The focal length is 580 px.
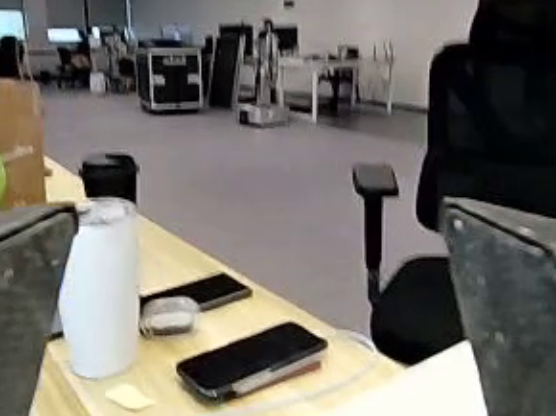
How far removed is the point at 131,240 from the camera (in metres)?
0.571

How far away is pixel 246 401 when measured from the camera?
1.831ft

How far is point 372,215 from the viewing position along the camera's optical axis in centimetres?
128.7

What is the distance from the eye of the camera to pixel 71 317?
1.903 ft

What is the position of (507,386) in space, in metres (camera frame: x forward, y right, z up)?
(0.082, 0.031, -0.024)

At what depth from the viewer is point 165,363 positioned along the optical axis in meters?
0.616

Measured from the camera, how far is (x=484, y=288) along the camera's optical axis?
0.287ft

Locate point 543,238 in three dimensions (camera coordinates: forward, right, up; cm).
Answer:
(7.4, 3.3, -0.4)

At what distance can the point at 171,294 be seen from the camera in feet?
2.434

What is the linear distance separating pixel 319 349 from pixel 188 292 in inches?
8.07

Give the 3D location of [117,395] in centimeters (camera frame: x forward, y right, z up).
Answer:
(56.6, -15.5, -18.1)

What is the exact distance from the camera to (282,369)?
59.4 cm

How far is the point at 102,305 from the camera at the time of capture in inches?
22.53
